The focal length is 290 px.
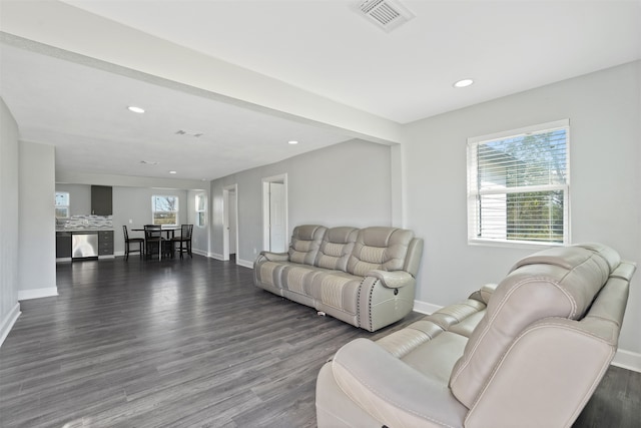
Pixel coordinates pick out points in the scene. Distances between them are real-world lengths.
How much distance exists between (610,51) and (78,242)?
35.3 ft

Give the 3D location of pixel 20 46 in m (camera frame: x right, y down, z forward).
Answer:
(-1.57, -0.87, 1.50)

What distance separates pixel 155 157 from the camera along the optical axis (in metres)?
5.22

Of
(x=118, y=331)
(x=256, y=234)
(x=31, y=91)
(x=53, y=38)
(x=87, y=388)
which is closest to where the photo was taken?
(x=53, y=38)

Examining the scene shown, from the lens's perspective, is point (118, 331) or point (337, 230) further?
point (337, 230)

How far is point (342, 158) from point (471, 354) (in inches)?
150

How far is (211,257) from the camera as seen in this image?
330 inches

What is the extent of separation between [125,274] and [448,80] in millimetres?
6821

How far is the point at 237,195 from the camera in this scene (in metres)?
7.11

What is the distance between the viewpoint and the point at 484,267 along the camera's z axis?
3012 millimetres

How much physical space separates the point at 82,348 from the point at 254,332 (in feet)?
5.11

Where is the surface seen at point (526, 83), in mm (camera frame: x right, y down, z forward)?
(1840, -1164, 2557)

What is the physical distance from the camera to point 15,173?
340 cm

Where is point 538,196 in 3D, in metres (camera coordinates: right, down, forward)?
(2.04, -0.16, 2.68)

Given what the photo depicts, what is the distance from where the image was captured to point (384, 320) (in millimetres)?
2986

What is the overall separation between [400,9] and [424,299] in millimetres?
3044

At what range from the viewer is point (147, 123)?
3.36 meters

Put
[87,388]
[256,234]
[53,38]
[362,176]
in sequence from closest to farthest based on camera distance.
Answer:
[53,38], [87,388], [362,176], [256,234]

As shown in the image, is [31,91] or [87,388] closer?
[87,388]

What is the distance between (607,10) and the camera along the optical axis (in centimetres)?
163

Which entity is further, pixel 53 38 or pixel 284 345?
pixel 284 345

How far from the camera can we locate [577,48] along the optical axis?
202 cm

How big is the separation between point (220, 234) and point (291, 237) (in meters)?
3.70
